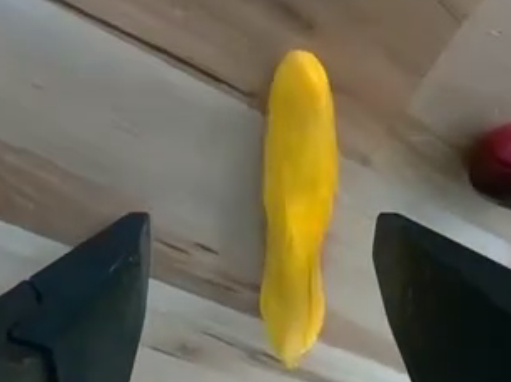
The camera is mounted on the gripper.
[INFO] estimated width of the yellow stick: 1.4 cm.
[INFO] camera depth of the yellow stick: 10.5 cm.
